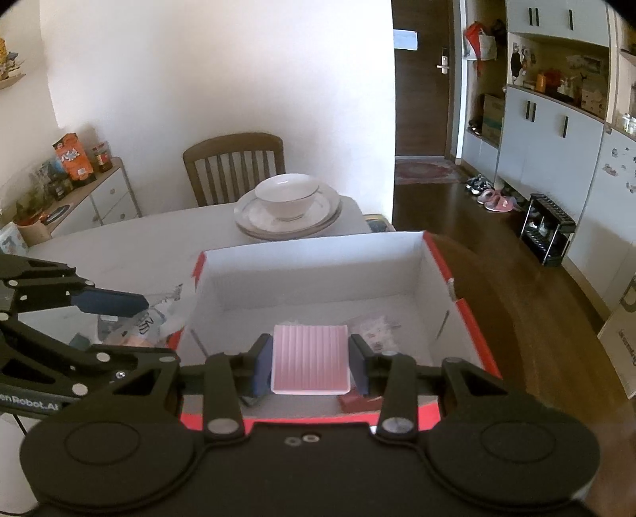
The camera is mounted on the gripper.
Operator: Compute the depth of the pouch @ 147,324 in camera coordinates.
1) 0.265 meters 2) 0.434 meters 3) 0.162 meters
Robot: 3
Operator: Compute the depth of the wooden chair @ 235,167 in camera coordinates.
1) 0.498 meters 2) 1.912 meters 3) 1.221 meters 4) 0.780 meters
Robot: 3
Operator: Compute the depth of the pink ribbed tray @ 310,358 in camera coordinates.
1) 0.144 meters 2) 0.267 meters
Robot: 1
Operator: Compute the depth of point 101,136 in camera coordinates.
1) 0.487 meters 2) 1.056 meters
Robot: 2
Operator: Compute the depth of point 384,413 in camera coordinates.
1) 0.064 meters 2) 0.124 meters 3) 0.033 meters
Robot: 1
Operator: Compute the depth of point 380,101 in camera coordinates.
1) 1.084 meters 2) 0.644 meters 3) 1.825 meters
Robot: 1
